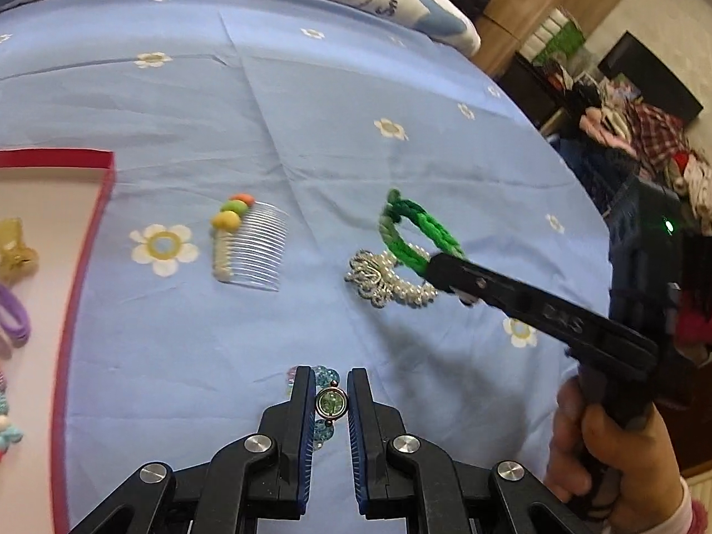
Operator: Compared with 0.04 m, is the comb wider?
Robot: yes
Operator: In the photo, is the red tray located at (84,259) further right or further left than the comb?
Robot: left
